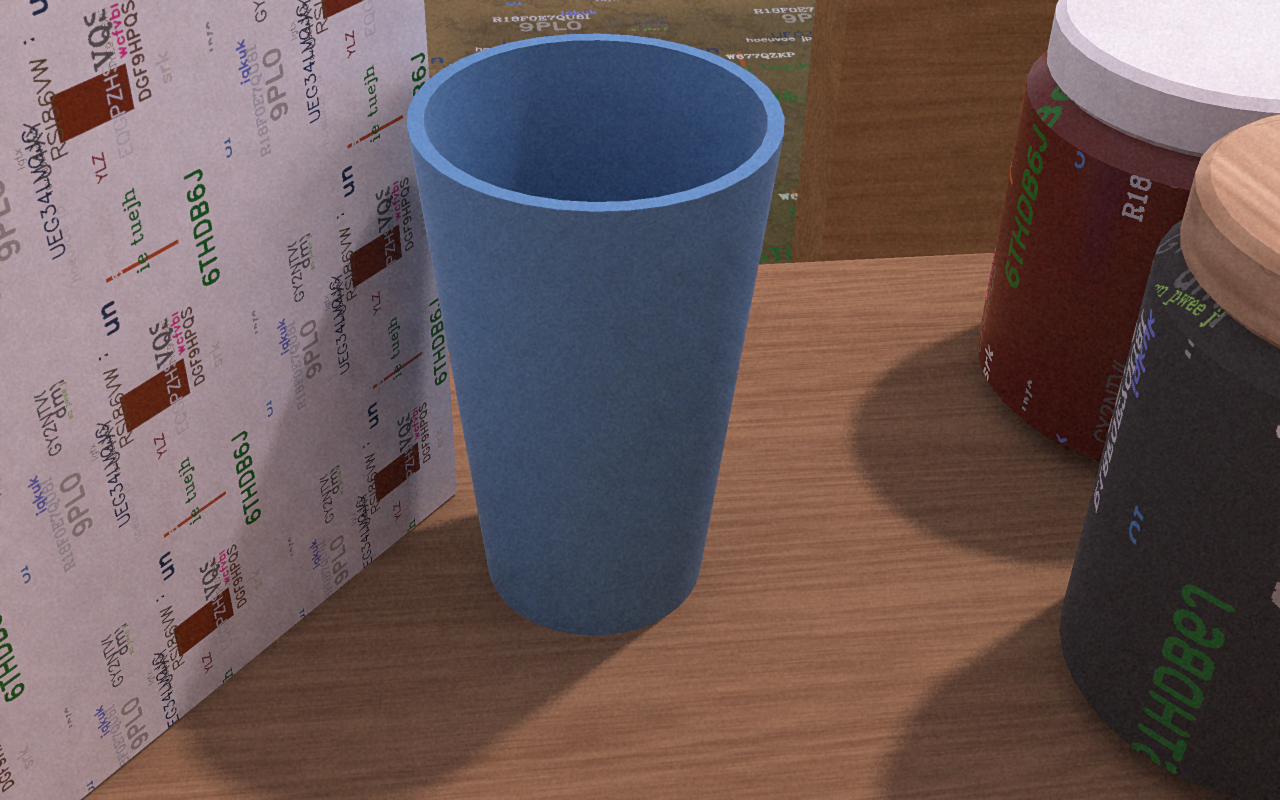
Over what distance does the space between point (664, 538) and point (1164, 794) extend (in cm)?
10.8

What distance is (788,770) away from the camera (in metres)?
0.302

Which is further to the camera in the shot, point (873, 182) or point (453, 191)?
point (873, 182)

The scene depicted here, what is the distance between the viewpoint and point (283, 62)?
265 millimetres

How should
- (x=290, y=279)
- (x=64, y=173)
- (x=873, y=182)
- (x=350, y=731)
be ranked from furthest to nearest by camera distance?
(x=873, y=182) > (x=350, y=731) > (x=290, y=279) > (x=64, y=173)

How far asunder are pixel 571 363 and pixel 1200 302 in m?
0.107

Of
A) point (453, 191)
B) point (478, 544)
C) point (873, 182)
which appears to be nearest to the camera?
point (453, 191)

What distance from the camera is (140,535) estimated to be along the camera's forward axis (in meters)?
0.279

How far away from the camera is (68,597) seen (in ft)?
0.886

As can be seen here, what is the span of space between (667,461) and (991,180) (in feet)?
3.347

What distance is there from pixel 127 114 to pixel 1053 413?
0.740ft

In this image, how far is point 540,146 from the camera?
1.032ft

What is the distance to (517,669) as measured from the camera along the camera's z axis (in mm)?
321

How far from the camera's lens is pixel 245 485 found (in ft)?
0.979

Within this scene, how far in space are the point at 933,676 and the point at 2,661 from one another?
0.179m

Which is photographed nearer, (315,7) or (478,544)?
(315,7)

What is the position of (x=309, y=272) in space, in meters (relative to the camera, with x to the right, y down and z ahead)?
(-0.062, -0.024, 0.291)

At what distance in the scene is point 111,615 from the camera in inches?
11.05

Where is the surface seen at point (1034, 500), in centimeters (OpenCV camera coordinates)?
(9.3, 2.4, 36.7)

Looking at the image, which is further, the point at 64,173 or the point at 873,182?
the point at 873,182

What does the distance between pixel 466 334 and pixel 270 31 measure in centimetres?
6.3

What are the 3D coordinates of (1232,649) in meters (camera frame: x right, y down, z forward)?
(0.104, 0.044, 0.273)

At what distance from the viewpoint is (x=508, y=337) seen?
0.278 metres
